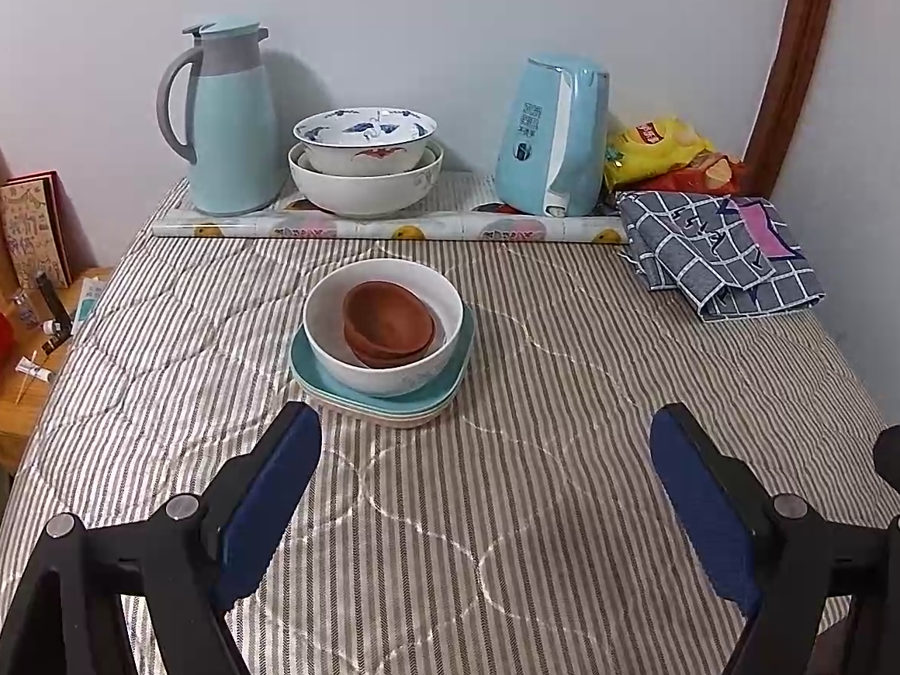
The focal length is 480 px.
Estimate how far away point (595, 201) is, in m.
0.638
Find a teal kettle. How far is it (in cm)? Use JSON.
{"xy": [232, 152], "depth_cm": 50.6}
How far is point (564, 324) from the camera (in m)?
0.475
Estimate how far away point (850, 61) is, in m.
0.533
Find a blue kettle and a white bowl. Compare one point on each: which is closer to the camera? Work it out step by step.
Blue kettle: pixel (552, 159), depth ≈ 56.4 cm
White bowl: pixel (323, 309), depth ≈ 35.8 cm
Compare the depths: 35.8 < 56.4
Closer: white bowl
